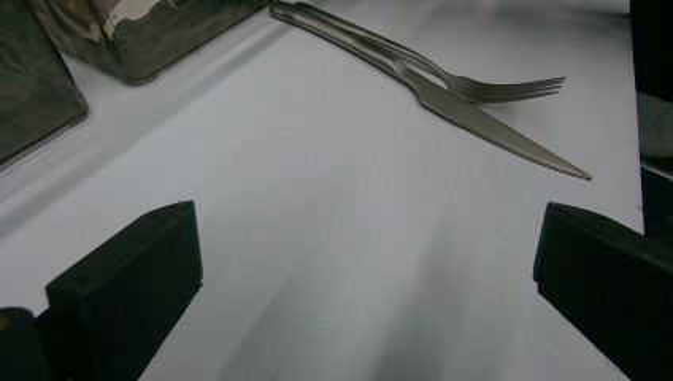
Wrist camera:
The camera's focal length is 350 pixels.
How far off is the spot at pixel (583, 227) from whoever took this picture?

The depth is 71 millimeters.

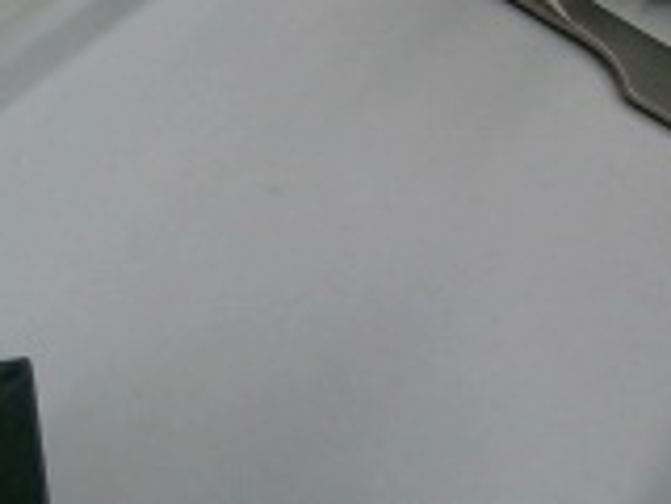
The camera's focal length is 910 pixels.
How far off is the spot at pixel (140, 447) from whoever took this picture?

The depth is 142 millimeters.

